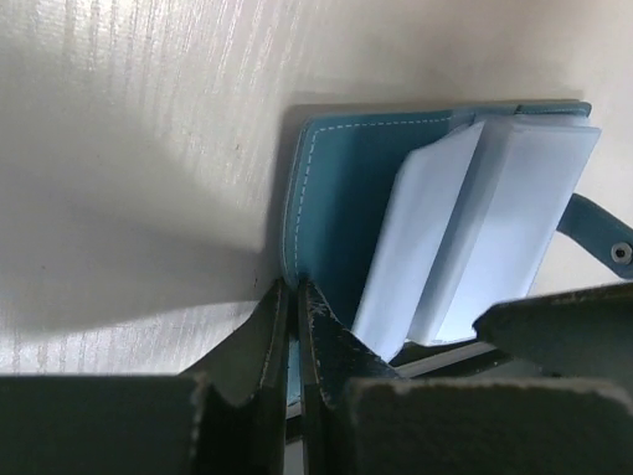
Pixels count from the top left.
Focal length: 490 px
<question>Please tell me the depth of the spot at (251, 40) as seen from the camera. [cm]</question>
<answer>About 10.7 cm from the camera.</answer>
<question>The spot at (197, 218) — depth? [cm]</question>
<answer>About 12.2 cm.</answer>
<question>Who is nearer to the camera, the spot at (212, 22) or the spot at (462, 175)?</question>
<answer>The spot at (212, 22) is nearer the lens.</answer>
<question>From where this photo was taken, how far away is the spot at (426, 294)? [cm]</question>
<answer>Somewhere near 19.5 cm.</answer>
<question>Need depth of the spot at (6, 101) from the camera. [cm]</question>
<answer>The spot at (6, 101) sits about 8.4 cm away.</answer>
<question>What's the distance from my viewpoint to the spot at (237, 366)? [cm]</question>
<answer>8.0 cm from the camera.</answer>
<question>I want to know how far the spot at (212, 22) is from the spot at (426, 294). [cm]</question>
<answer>About 13.4 cm.</answer>
